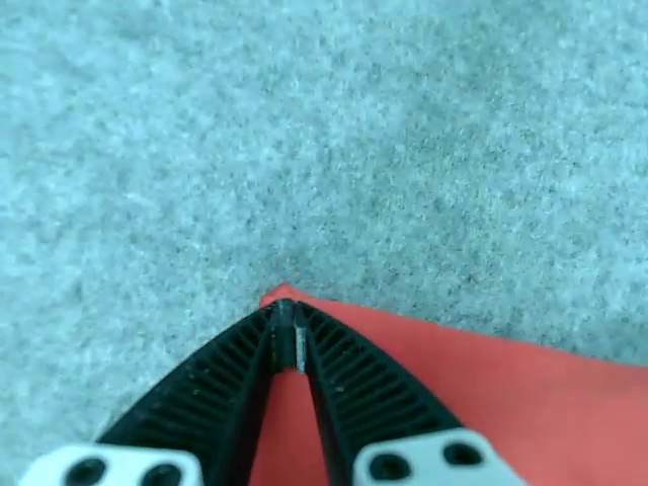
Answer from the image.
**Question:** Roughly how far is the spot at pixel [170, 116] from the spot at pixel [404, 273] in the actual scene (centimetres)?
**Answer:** Around 7.9 centimetres

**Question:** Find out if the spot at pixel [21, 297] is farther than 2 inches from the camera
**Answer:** Yes

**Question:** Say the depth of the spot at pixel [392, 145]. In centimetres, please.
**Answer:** Around 13.2 centimetres

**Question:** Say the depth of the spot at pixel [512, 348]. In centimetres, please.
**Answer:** Around 13.9 centimetres

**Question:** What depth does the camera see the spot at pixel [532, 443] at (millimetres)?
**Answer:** Around 142 millimetres

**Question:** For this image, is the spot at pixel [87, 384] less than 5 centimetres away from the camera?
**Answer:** No

